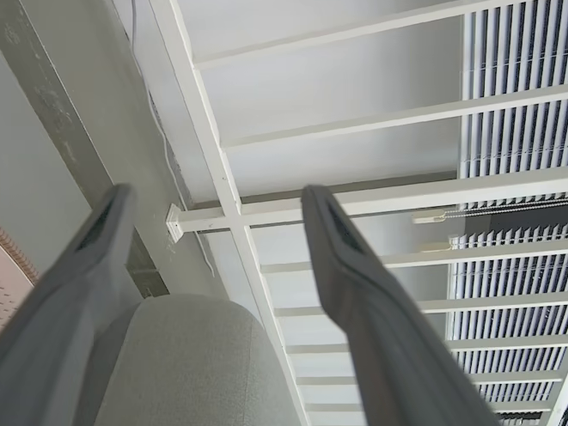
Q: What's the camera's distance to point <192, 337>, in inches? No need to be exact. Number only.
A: 27
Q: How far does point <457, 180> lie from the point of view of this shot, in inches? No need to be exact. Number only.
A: 37
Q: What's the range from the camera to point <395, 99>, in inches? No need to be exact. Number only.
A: 43
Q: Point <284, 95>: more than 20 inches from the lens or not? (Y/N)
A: Y.
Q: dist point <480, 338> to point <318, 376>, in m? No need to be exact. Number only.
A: 0.50
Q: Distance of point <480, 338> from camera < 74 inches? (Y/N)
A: Y.
